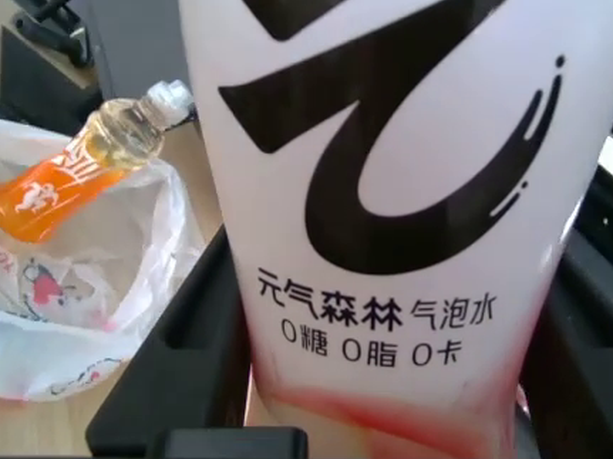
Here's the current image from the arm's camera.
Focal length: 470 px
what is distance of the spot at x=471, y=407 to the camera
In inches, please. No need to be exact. 3 in
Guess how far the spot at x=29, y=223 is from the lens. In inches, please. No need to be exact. 18 in
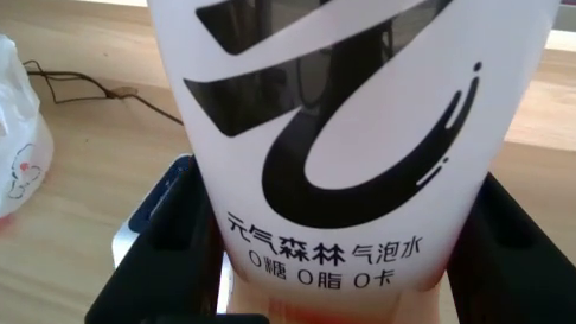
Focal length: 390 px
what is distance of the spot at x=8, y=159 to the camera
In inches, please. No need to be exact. 15 in
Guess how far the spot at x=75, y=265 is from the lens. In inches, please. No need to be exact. 13 in
